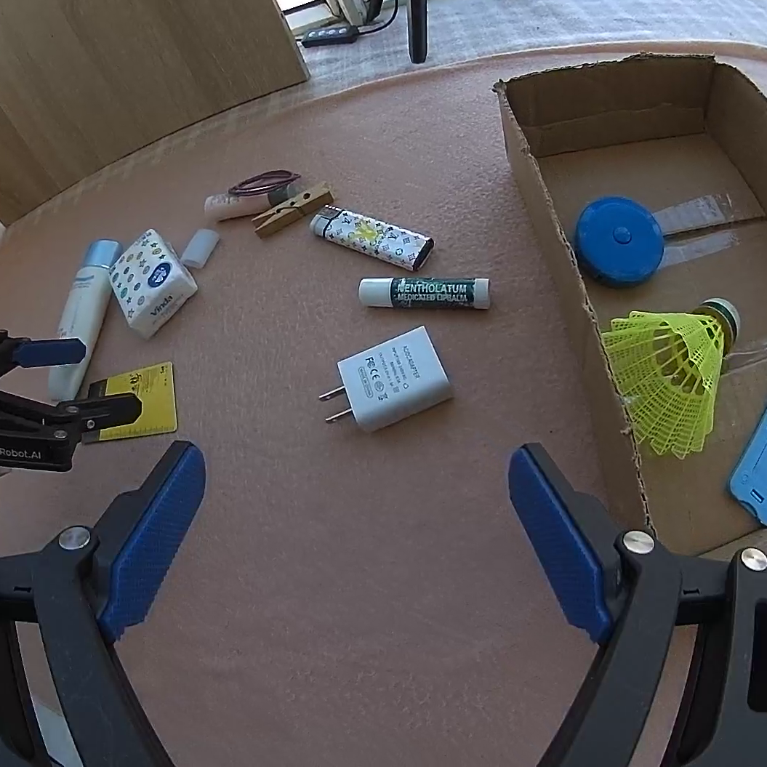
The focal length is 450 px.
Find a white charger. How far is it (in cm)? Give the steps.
Position in the image: (393, 379)
Opposite edges: (365, 350), (396, 421)
Span in pixels = sqrt((396 - 365)^2 + (421 - 350)^2) = 77 px
Physical span: about 3.7 cm
Distance from the camera = focal length * physical span / span in pixels = 450 * 3.7 / 77 = 21.6 cm
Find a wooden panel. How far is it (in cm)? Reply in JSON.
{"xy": [99, 11], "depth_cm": 32.2}
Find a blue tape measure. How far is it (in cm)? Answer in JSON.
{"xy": [619, 248], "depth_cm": 19.6}
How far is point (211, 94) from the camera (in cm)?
41.3
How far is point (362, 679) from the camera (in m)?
0.16
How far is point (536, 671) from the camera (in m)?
0.14
